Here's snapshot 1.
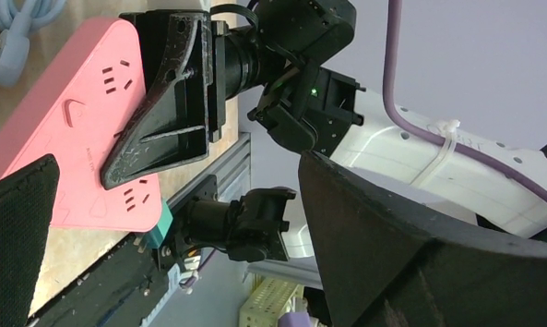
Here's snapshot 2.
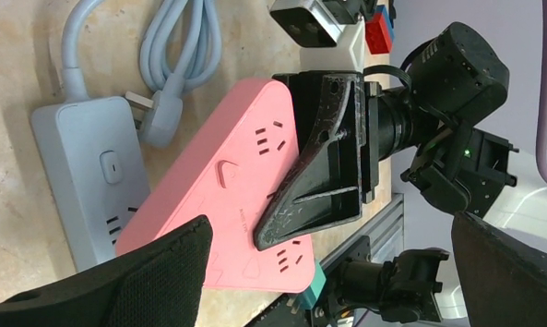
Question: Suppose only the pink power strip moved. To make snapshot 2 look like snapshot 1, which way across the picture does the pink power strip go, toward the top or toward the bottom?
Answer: Toward the top

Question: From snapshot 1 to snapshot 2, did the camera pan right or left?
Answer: Left

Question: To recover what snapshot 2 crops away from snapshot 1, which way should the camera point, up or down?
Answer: Down

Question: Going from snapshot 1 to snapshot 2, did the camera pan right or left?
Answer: Left

